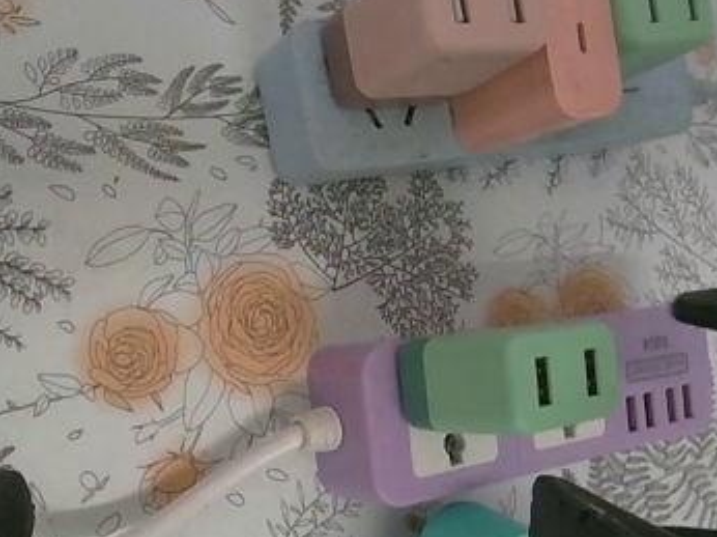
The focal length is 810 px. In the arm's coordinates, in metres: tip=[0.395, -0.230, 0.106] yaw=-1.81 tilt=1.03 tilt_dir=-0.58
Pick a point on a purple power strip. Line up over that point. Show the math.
Purple power strip: at (361, 436)
Going straight down, the gripper lands at: (119, 472)
Error right in the image ~ 0.063 m
Error up in the image ~ 0.010 m
Image right, in the arm's axes = (cos(yaw), sin(yaw)) = (cos(-1.81), sin(-1.81)) = (-0.237, -0.972)
Image up, in the arm's axes = (-sin(yaw), cos(yaw)) = (0.972, -0.237)
Move = error right * image right + error up * image up = 0.063 * (-0.237, -0.972) + 0.010 * (0.972, -0.237) = (-0.005, -0.064) m
Target = tip + move = (0.395, -0.230) + (-0.005, -0.064) = (0.390, -0.294) m
Length of the move = sqrt((-0.005)**2 + (-0.064)**2) = 0.064 m
Lined up to begin with (within 0.02 m)? 0.064 >= 0.02, so no
